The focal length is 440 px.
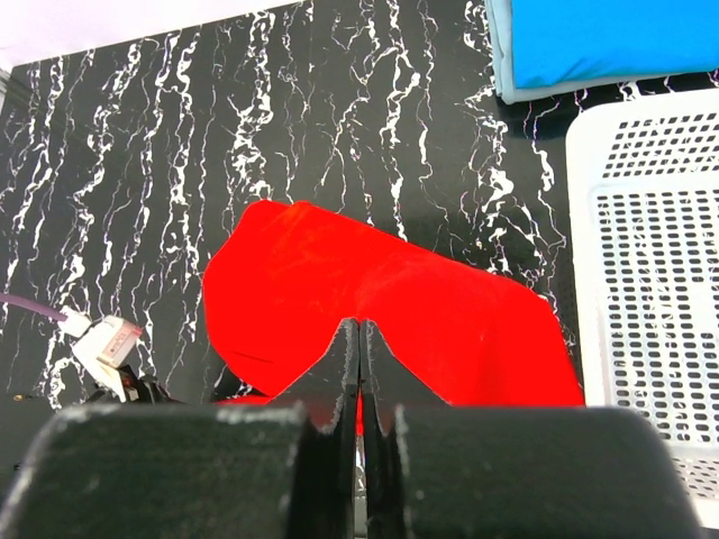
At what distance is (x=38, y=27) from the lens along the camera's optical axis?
72.9 centimetres

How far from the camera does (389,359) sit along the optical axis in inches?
4.22

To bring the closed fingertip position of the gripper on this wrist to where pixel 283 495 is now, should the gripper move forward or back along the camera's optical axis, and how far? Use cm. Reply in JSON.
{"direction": "back", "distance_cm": 11.5}

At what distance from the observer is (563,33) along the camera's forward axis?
0.477m

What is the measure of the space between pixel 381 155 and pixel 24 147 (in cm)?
62.9

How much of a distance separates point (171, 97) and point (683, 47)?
0.682 metres

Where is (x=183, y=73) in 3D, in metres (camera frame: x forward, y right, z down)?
(0.699, -0.289, -0.322)

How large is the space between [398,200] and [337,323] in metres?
0.173

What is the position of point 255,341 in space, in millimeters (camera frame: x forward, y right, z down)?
(511, -126, 78)

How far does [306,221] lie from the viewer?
0.535 meters

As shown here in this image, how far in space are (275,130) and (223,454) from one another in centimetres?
64.0

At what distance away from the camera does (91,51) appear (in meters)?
0.770

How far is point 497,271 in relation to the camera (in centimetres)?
49.5

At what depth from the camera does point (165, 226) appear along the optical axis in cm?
62.3

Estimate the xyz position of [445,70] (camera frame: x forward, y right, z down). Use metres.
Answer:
(0.583, 0.108, -0.273)

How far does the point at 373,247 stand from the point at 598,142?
0.838ft

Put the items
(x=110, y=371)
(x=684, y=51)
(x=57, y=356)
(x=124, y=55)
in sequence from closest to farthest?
(x=110, y=371), (x=684, y=51), (x=57, y=356), (x=124, y=55)

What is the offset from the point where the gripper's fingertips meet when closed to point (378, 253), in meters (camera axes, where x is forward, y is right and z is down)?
(0.365, 0.018, -0.044)

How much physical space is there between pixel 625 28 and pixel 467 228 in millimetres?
265

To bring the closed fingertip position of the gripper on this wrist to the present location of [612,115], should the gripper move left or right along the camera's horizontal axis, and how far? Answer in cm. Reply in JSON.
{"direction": "right", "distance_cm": 23.2}

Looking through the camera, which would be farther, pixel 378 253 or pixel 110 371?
pixel 378 253

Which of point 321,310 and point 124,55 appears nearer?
point 321,310

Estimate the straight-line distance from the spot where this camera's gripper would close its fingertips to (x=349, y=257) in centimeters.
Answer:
36.7

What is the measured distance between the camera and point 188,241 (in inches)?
23.88

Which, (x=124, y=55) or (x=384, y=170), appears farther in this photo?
(x=124, y=55)

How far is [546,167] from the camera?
1.684 ft

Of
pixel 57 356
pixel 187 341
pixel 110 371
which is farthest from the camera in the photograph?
pixel 57 356
